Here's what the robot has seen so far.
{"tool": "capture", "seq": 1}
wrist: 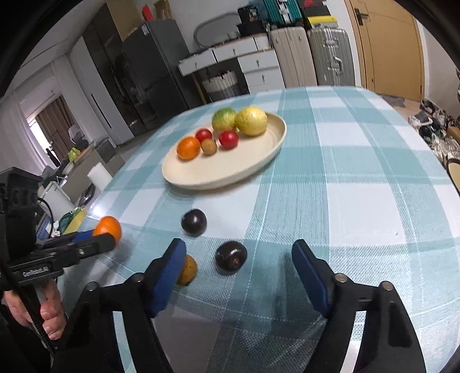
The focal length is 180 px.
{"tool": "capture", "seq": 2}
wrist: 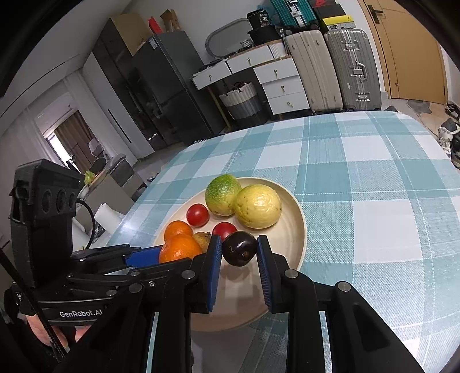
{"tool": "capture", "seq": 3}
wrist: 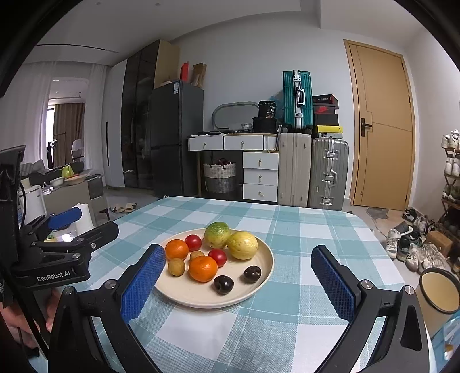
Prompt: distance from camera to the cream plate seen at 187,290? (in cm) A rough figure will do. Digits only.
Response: 22

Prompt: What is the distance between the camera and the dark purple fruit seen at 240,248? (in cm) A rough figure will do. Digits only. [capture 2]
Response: 12

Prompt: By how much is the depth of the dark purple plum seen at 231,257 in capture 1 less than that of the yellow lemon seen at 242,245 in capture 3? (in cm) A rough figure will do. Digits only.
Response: 14

